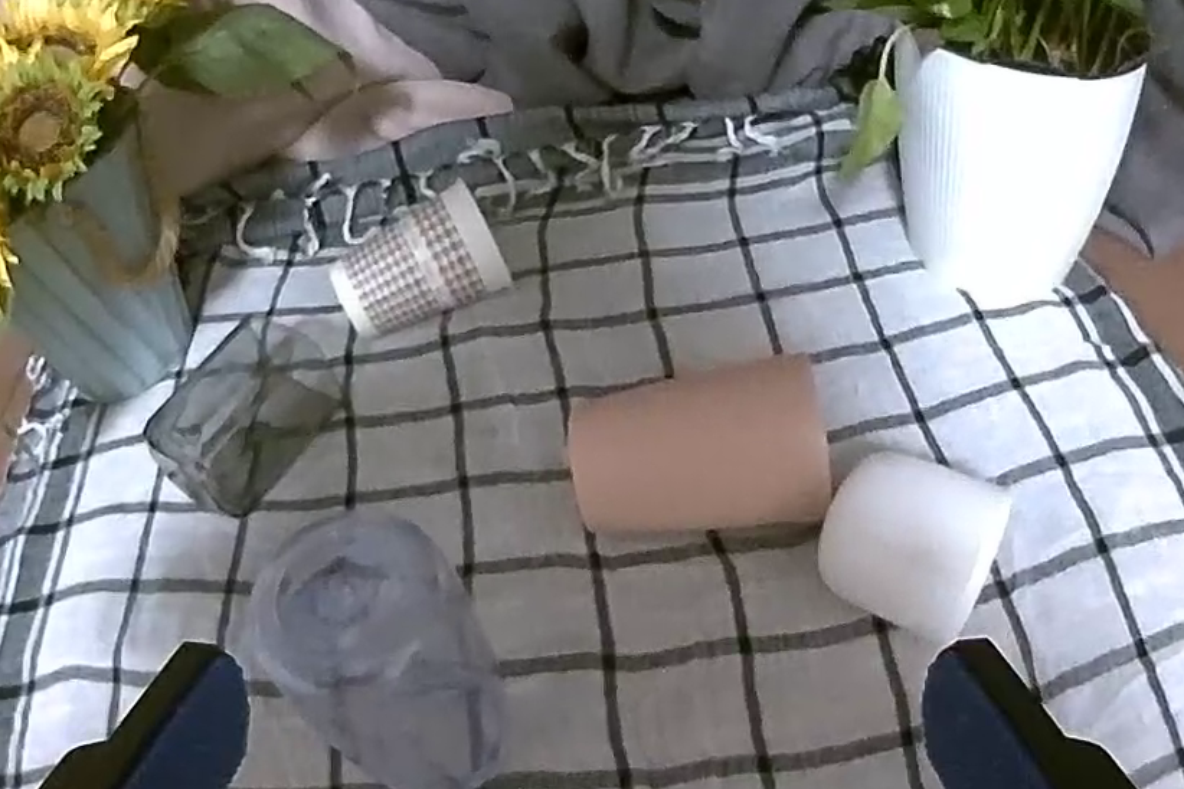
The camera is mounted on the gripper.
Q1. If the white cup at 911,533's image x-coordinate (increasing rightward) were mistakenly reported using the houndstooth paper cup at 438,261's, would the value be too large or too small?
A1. Too small

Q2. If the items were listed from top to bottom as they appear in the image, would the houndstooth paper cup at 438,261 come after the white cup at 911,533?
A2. No

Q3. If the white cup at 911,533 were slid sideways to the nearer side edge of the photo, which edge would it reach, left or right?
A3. Right

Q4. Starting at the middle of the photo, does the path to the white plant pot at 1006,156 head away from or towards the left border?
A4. Away from

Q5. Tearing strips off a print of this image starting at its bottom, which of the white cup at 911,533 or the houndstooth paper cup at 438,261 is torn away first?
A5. The white cup

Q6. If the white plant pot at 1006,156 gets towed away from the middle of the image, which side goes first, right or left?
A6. Right

